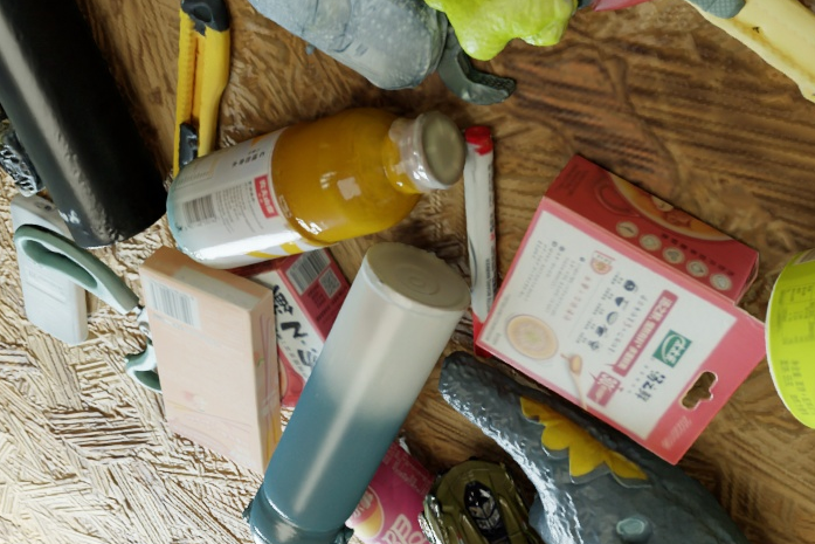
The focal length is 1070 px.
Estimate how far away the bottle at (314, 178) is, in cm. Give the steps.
Opposite edges: (169, 225), (465, 142)
Physical size across the view ~ 16.7 cm
Size in pixels = sqrt((465 - 169)**2 + (225 - 142)**2) = 307 px
Distance = focal length * physical size / size in pixels = 1070 * 16.7 / 307 = 58.2 cm
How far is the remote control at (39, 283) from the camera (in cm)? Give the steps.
Opposite edges: (40, 196), (61, 342)
Physical size across the view ~ 11.3 cm
Size in pixels = sqrt((61 - 40)**2 + (342 - 196)**2) = 148 px
Distance = focal length * physical size / size in pixels = 1070 * 11.3 / 148 = 81.7 cm
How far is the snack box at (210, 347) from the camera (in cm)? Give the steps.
Opposite edges: (158, 249), (262, 473)
Physical size across the view ~ 16.3 cm
Size in pixels = sqrt((262 - 158)**2 + (473 - 249)**2) = 247 px
Distance = focal length * physical size / size in pixels = 1070 * 16.3 / 247 = 70.6 cm
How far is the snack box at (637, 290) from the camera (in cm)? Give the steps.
Opposite edges: (522, 237), (751, 374)
Physical size across the view ~ 13.5 cm
Size in pixels = sqrt((751 - 522)**2 + (374 - 237)**2) = 267 px
Distance = focal length * physical size / size in pixels = 1070 * 13.5 / 267 = 54.1 cm
